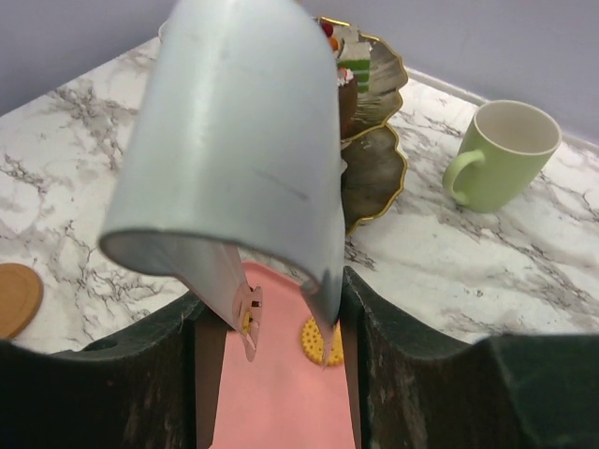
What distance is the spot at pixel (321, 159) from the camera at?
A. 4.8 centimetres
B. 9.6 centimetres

B. 9.6 centimetres

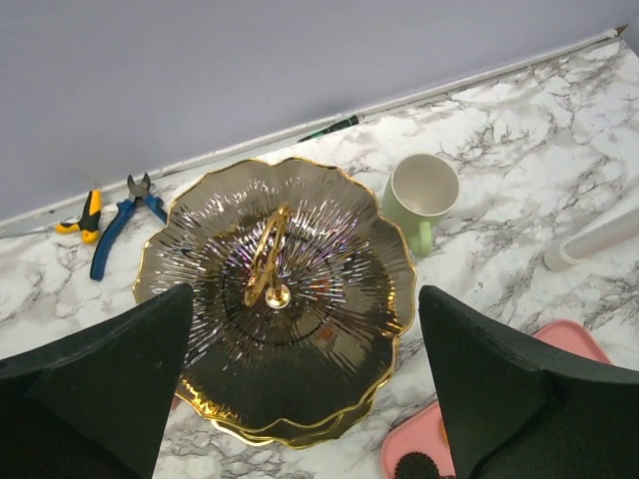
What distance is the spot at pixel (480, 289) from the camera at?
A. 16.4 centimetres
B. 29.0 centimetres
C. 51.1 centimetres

C. 51.1 centimetres

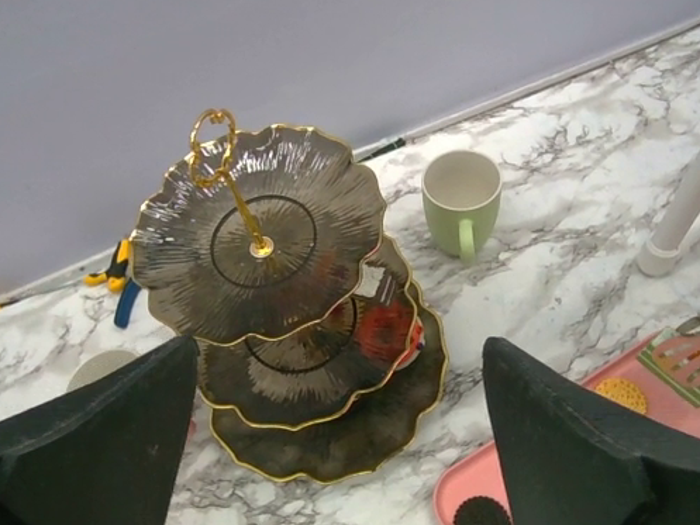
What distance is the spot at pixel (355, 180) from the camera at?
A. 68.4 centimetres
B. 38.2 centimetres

B. 38.2 centimetres

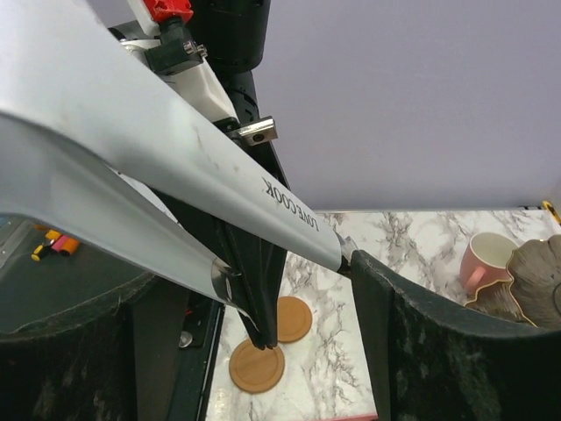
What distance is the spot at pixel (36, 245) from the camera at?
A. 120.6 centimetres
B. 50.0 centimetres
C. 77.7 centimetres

C. 77.7 centimetres

